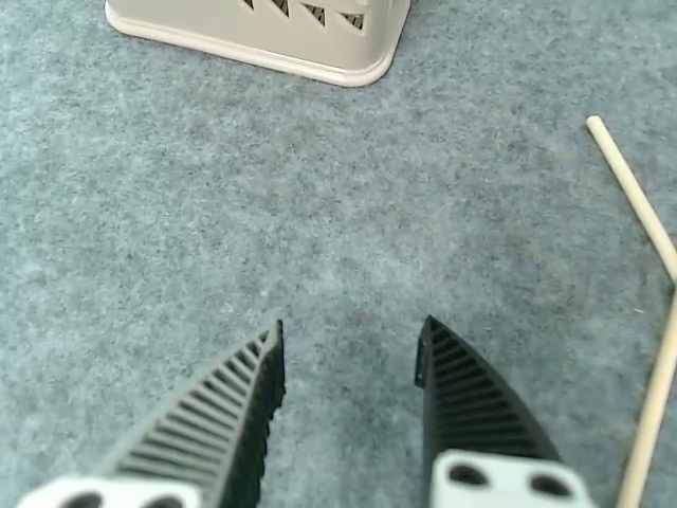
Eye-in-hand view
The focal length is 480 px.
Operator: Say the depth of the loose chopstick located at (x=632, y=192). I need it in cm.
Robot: 20.0 centimeters
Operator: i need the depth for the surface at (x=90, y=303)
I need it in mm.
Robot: 191 millimeters
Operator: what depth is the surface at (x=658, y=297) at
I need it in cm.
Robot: 18.6 centimeters
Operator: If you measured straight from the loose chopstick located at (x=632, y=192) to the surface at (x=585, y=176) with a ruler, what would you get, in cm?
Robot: 1.9 centimeters
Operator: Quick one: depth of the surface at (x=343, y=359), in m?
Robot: 0.180 meters
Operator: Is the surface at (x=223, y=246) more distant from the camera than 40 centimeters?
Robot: no
